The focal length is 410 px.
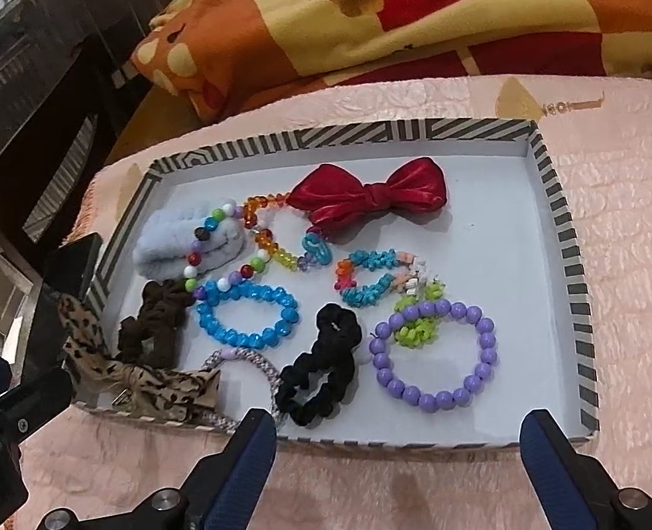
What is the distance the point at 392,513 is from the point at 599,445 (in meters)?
0.12

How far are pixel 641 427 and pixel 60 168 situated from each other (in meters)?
0.68

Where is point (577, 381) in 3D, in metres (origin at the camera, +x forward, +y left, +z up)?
(0.168, -0.123, -0.056)

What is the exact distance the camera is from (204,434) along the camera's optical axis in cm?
22.5

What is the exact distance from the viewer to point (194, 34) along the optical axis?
33.7cm

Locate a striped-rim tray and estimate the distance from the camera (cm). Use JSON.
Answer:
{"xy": [571, 251], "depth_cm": 19.7}

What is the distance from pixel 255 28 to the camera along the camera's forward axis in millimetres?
320

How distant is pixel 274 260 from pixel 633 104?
0.35 metres

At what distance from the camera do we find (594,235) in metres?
0.23

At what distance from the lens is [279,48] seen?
1.088ft

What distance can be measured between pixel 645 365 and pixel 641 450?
0.168 feet

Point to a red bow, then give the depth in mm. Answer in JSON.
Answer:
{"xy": [372, 198], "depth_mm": 267}

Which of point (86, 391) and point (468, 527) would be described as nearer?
point (468, 527)

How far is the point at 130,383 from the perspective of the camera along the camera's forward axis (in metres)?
0.23

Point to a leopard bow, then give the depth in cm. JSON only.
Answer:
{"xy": [143, 381], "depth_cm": 23.0}

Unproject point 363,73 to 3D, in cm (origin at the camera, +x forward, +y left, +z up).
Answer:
(35.7, -2.9, 18.2)

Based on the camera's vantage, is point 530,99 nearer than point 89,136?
Yes

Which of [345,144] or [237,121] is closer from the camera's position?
[345,144]

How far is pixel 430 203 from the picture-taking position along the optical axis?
0.833 ft

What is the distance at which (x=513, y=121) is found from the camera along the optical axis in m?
0.26
